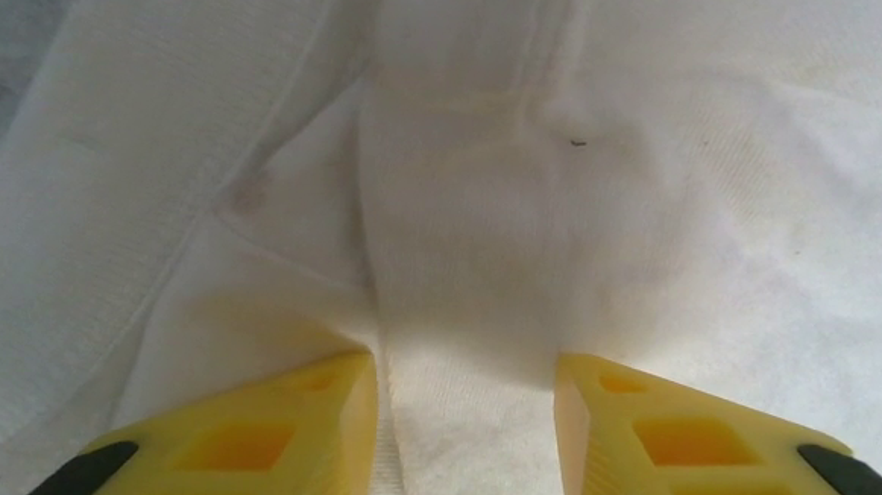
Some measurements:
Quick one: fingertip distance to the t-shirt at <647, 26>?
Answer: Around 6.0 cm
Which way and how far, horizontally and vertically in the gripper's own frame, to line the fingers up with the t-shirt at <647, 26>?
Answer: Right by 2.5 cm; up by 5.3 cm
